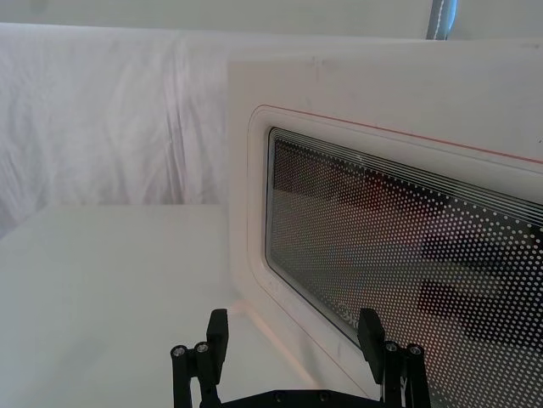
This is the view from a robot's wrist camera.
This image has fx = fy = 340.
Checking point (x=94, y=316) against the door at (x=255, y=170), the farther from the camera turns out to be point (x=94, y=316).
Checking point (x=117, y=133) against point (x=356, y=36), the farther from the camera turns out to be point (x=356, y=36).
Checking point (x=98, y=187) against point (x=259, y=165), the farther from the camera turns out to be point (x=98, y=187).
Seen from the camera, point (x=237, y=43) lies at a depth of 608 millimetres.
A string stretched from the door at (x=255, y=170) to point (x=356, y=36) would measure 710 millimetres.
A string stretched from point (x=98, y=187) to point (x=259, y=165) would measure 516 millimetres.
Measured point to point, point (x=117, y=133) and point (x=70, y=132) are 85 millimetres apart.
